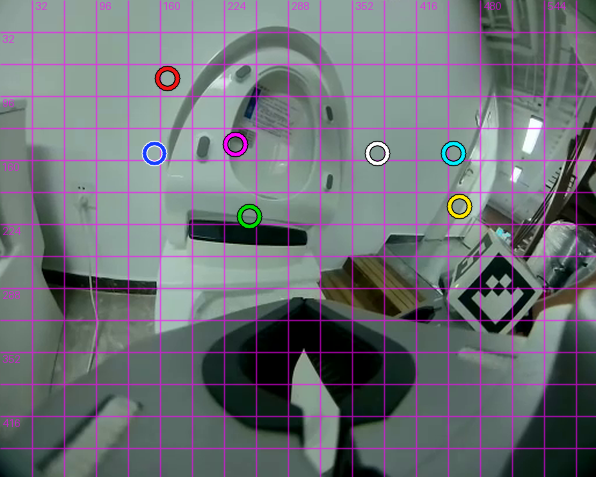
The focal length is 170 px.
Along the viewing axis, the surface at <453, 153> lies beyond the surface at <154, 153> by 0.737m.
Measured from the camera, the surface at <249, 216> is 0.365m away.
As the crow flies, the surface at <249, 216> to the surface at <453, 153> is 1.774m.
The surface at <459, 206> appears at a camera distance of 2.020m.
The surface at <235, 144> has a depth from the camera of 0.353m.
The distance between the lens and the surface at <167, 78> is 0.263m.
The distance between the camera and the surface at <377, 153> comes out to 0.723m.
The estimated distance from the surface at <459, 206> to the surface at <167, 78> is 3.249m.
